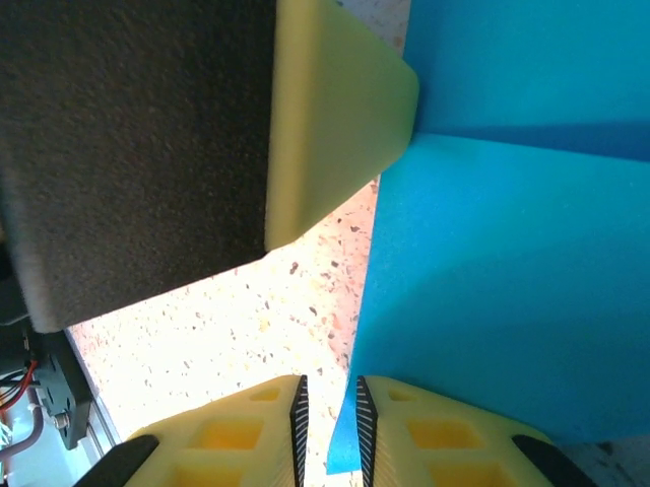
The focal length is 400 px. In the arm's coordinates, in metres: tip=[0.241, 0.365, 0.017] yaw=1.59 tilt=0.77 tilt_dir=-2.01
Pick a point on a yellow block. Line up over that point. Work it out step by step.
Yellow block: at (343, 90)
Spot straight below the gripper: (352, 383)
Error right in the image ≈ 0.021 m (measured in the arm's xy plane; from this camera angle, the point appears left of the landing spot)
Error up in the image ≈ 0.061 m
Image right, in the arm's axes = (cos(yaw), sin(yaw)) = (cos(1.59), sin(1.59)) = (-0.019, 1.000)
Image up, in the arm's axes = (-sin(yaw), cos(yaw)) = (-1.000, -0.019)
Move = error right × image right + error up × image up = 0.021 × (-0.019, 1.000) + 0.061 × (-1.000, -0.019) = (-0.061, 0.020) m
Target = tip + move = (0.241, 0.365) + (-0.061, 0.020) = (0.180, 0.385) m
Distance to move = √((-0.061)² + 0.020²) = 0.064 m
Lined up before the move (within 0.02 m)? 0.064 ≥ 0.02, so no
